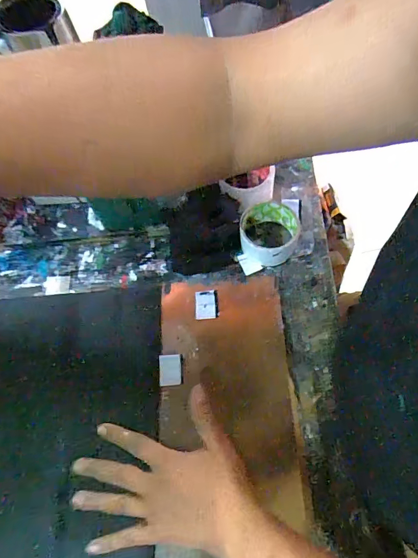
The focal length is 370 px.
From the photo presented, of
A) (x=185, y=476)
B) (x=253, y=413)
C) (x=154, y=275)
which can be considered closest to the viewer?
(x=185, y=476)

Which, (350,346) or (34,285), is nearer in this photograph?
(350,346)

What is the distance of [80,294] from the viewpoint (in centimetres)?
56.5

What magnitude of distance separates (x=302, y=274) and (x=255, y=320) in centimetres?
9.5

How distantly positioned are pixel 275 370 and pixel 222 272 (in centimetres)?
16.0

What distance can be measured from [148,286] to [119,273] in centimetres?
5.1

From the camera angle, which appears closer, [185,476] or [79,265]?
[185,476]

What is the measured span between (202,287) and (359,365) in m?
0.236

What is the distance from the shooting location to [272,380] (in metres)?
0.467

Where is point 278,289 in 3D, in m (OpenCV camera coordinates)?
(0.101, 0.018, 0.519)

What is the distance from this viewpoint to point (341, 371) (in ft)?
1.471

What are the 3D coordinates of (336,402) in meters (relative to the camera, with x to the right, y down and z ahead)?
(0.158, 0.153, 0.430)

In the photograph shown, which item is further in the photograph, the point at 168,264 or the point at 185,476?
the point at 168,264

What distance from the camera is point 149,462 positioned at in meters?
0.375

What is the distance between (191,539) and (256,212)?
40.2 cm

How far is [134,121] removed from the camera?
0.237 meters

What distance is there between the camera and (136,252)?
0.581m

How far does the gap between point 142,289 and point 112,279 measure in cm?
4.9

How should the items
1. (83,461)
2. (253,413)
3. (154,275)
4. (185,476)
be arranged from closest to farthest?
(185,476), (83,461), (253,413), (154,275)

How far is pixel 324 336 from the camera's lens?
0.476 meters

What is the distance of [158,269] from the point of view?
564 mm

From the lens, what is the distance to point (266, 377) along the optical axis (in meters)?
0.470

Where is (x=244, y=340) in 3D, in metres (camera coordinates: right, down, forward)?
(0.051, 0.086, 0.497)
